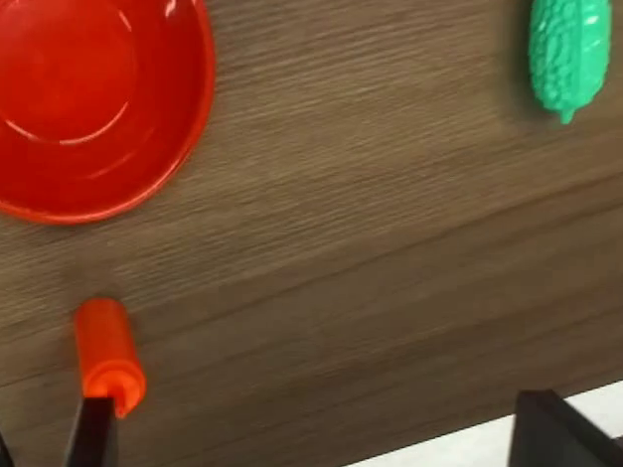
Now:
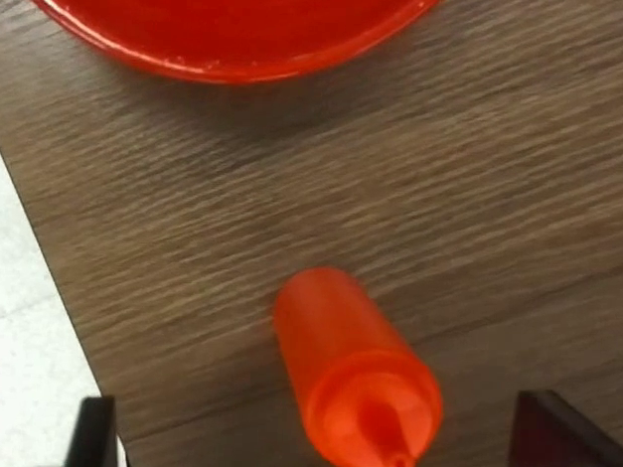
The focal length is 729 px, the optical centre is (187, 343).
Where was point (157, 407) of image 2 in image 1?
[4, 372]
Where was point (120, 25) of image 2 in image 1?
out of view
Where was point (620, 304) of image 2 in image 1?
[261, 321]
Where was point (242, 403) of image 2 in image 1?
[56, 370]
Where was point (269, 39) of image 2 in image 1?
[72, 195]
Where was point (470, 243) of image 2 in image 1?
[184, 287]
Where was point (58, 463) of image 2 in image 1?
out of view
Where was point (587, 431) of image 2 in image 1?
on the gripper
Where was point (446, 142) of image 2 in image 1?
[171, 235]
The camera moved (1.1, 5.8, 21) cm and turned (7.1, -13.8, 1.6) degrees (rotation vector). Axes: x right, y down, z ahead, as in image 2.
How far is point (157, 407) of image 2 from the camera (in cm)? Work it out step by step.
In image 1: (4, 372)
Lens distortion: small
With the camera's turn undone = (4, 372) rotated by (-7.1, 13.8, -1.6) degrees = (184, 464)
Parallax in y = 464 - 407 = 57 px
Pixels from centre = 464 - 343 = 121 px
Depth = (focal length · move down - pixels from centre · move ahead) / parallax = (729 · 5.8 - 121 · 21) / 57 = (4228.2 - 2541) / 57 = 1687.2 / 57 = 29.6 cm
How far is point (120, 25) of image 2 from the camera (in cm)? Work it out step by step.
In image 1: out of view, so can't triangulate
Estimated depth ≈ 20.7 cm
